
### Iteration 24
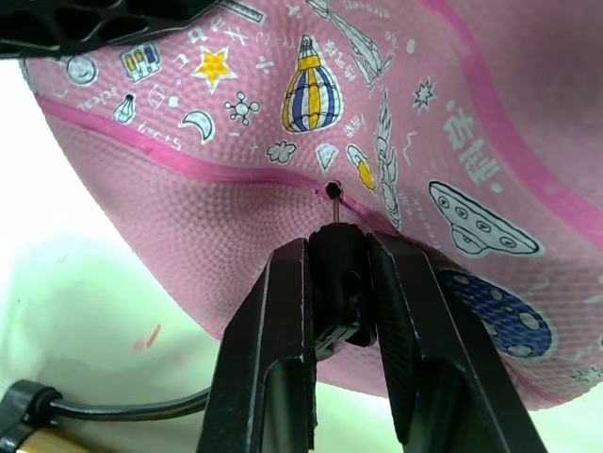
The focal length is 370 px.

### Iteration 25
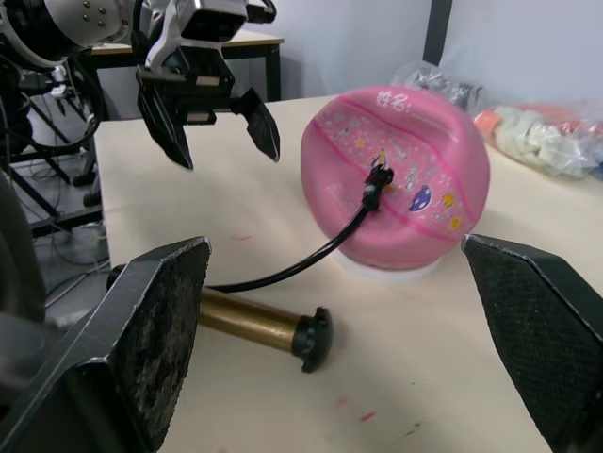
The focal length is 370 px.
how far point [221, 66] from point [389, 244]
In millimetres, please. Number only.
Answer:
191
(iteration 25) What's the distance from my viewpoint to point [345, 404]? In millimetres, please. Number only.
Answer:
236
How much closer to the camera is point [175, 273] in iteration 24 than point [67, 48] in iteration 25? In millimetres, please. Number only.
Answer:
220
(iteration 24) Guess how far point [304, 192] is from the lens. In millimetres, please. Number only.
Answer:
108
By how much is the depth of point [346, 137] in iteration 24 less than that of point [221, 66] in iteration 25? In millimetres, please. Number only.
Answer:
198
